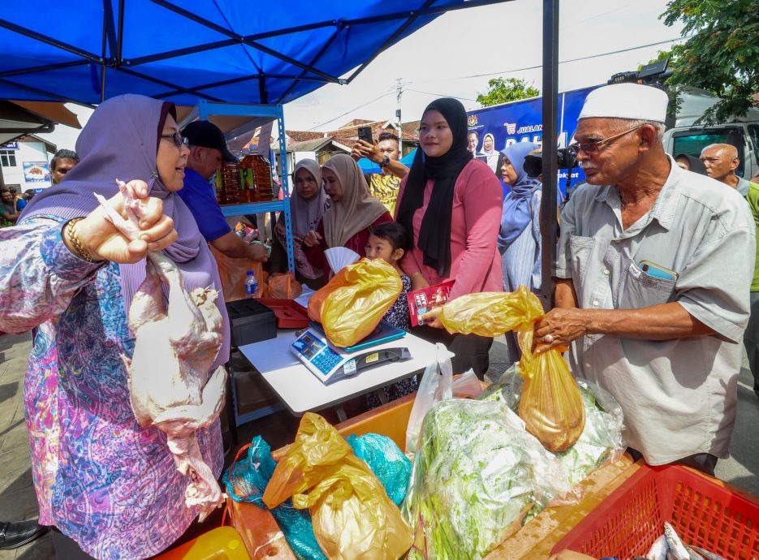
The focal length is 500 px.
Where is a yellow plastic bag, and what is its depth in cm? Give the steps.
Position in the image: (537, 372)
Edges: (479, 294), (578, 438)
Size in pixels = sqrt((578 - 479)^2 + (438 - 294)^2) = 175 px
True size: about 37.4 cm
Distance = focal length * true size / size in pixels = 500 * 37.4 / 175 = 106.9 cm
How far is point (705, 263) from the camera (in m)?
1.004
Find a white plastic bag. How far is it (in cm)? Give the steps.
Position in the image: (429, 394)
Edges: (406, 454), (447, 351)
Size in pixels = sqrt((447 - 406)^2 + (454 - 351)^2) = 111 px
True size: about 28.4 cm
Distance = focal length * true size / size in pixels = 500 * 28.4 / 111 = 127.9 cm
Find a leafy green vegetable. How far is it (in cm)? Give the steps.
Position in the image: (475, 480)
Edges: (439, 557), (507, 408)
Size in pixels = sqrt((507 - 439)^2 + (557 - 408)^2) = 164 px
True size: about 30.8 cm
Distance = focal length * true size / size in pixels = 500 * 30.8 / 164 = 93.9 cm
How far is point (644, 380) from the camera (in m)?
1.098
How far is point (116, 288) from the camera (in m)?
0.942
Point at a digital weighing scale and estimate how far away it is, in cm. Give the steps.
Position in the image: (347, 357)
Edges: (296, 355), (407, 348)
Size in pixels = sqrt((407 - 296)^2 + (355 - 348)^2) = 111 px
True size: about 35.7 cm
Distance = focal length * true size / size in pixels = 500 * 35.7 / 111 = 160.8 cm
